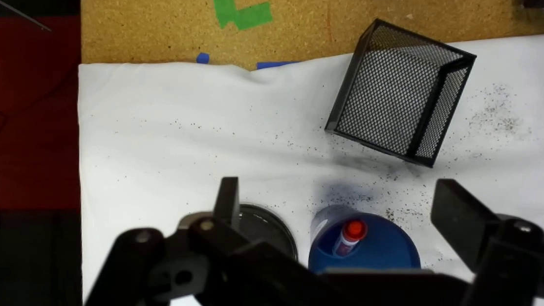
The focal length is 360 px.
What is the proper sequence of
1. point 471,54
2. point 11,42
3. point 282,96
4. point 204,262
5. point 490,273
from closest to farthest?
point 490,273
point 204,262
point 471,54
point 282,96
point 11,42

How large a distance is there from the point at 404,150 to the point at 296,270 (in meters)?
0.331

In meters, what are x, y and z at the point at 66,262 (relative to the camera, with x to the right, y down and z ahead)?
(-0.661, 0.351, 1.161)

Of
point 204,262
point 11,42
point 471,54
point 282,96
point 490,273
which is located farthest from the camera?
point 11,42

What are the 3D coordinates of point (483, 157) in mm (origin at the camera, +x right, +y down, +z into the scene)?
(227, 4, 386)

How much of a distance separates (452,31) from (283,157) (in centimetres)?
22.8

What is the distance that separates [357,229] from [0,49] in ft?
4.259

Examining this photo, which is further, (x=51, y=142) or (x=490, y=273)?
(x=51, y=142)

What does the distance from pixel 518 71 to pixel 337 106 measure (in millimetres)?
201

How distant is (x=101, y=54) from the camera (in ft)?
1.275

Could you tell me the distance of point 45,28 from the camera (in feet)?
3.652

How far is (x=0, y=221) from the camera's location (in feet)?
3.791

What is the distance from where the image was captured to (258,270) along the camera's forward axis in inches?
3.45

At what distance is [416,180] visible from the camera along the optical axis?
1.255 feet

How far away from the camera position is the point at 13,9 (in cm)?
110.2

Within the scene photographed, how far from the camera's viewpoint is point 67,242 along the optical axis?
1156 millimetres

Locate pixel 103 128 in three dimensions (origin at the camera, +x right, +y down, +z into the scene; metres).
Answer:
(-0.182, -0.026, 0.388)

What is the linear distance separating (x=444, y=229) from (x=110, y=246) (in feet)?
1.173

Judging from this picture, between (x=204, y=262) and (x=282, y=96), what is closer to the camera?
(x=204, y=262)

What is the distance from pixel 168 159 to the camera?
0.389 m

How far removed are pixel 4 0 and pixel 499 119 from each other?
1.378 m

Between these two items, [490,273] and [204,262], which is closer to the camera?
[490,273]

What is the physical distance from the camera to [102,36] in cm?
38.7
